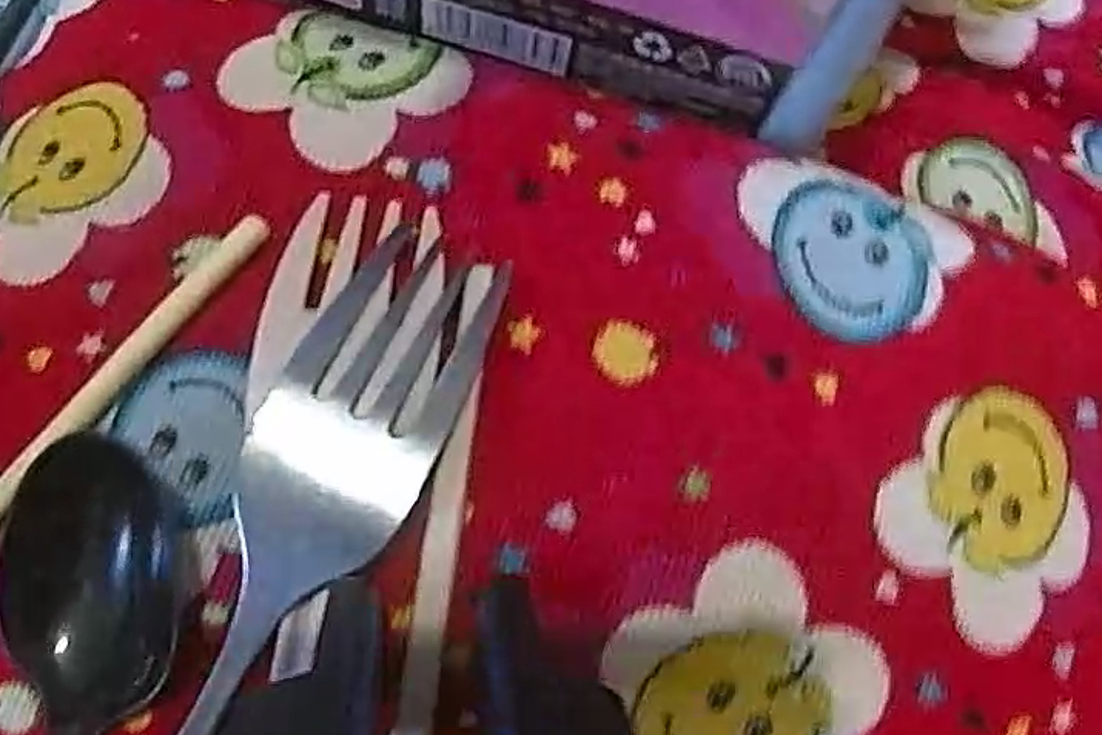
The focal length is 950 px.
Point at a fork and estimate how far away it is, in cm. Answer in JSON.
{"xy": [342, 441], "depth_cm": 12.9}
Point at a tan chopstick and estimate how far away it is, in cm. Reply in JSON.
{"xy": [147, 344], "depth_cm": 13.7}
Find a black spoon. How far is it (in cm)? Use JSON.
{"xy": [87, 560], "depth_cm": 11.8}
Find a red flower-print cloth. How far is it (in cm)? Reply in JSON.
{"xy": [1011, 449], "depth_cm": 12.4}
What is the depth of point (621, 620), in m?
0.123
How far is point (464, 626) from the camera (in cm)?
12.4
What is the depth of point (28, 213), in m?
0.149
